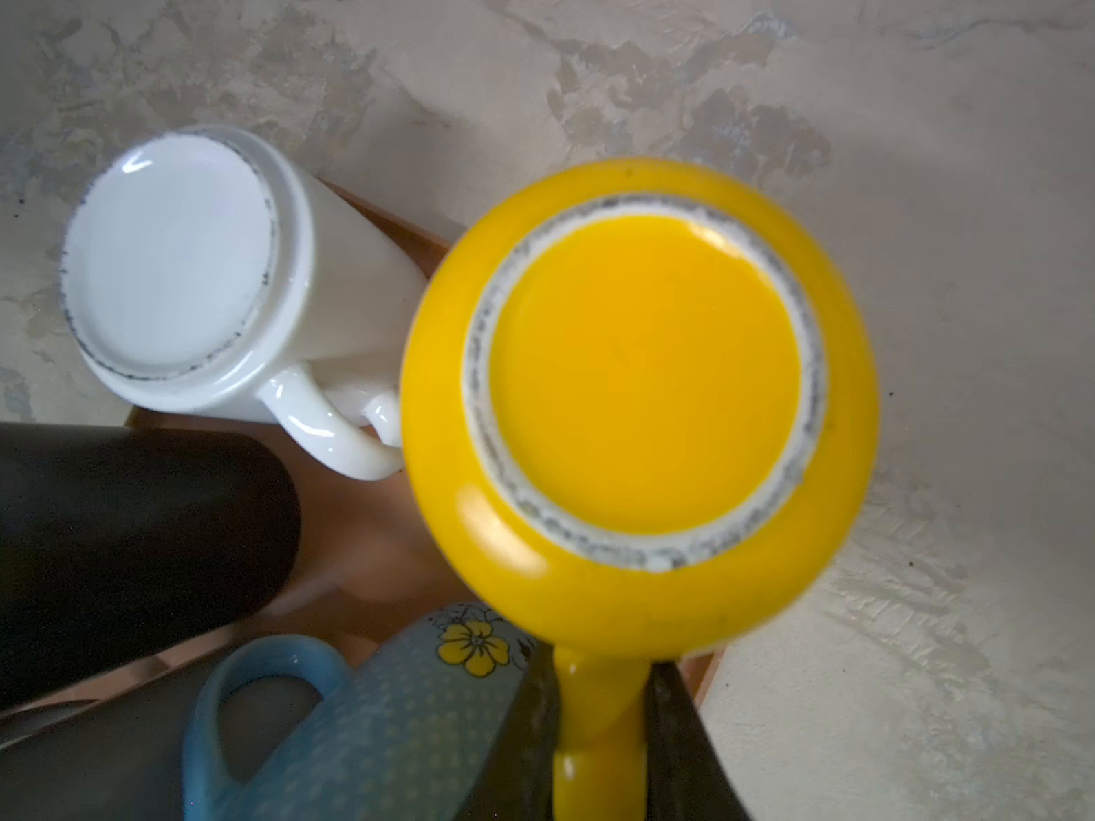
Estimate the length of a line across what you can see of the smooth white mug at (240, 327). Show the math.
Actual span ≈ 7.3 cm
Edges: (211, 415), (296, 165)
Span in pixels = √((296 − 211)² + (415 − 165)²) = 264 px
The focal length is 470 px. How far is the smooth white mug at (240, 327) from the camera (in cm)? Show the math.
Distance from the camera = focal length × actual span ÷ span in pixels = 470 × 7.3 ÷ 264 = 13.0 cm
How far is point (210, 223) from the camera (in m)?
0.132
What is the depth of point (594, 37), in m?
0.215
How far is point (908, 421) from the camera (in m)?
0.183
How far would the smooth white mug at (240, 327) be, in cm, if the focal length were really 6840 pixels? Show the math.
Distance from the camera = focal length × actual span ÷ span in pixels = 6840 × 7.3 ÷ 264 = 189.1 cm
